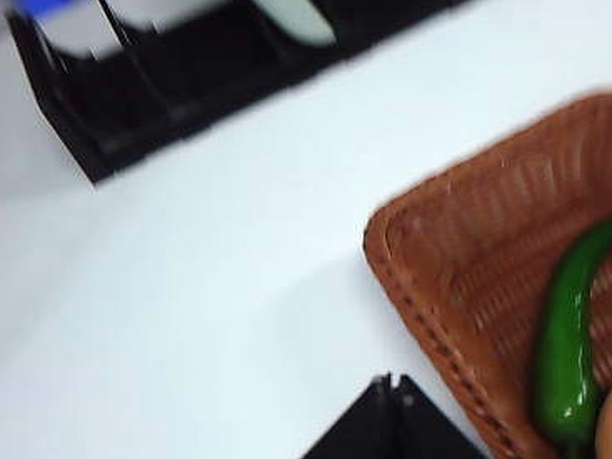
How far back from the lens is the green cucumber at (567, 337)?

Roughly 37.3 cm

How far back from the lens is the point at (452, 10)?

Roughly 60.2 cm

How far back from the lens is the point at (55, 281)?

Roughly 53.3 cm

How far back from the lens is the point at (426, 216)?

Roughly 42.5 cm

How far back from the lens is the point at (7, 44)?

Roughly 71.0 cm

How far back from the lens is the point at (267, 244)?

Roughly 50.8 cm

